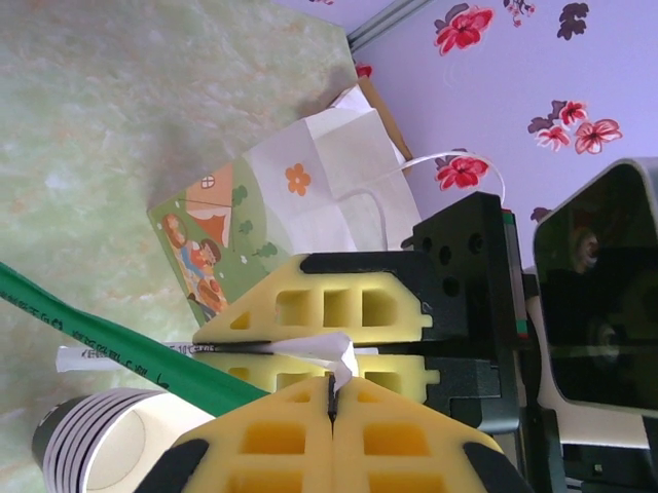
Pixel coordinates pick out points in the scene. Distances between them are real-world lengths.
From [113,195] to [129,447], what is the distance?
0.867ft

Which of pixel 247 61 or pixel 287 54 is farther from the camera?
pixel 287 54

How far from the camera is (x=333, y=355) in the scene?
101 mm

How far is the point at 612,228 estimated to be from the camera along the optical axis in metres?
0.073

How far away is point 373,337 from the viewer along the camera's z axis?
0.112 metres

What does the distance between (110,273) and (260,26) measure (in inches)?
19.32

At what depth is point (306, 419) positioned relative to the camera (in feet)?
0.230

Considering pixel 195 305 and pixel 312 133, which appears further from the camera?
pixel 195 305

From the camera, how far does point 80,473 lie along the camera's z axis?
0.230m

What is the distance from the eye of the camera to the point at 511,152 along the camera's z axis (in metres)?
0.783

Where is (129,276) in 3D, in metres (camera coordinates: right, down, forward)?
(-0.221, 0.034, 0.444)

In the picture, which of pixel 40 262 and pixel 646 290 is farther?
pixel 40 262

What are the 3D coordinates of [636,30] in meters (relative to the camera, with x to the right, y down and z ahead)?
(0.488, -0.342, 0.635)

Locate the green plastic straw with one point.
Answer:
[124,344]

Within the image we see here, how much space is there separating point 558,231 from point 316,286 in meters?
0.062

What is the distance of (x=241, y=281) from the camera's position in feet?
1.352

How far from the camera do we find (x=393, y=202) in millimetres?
406

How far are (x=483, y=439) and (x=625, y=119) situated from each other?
0.801m
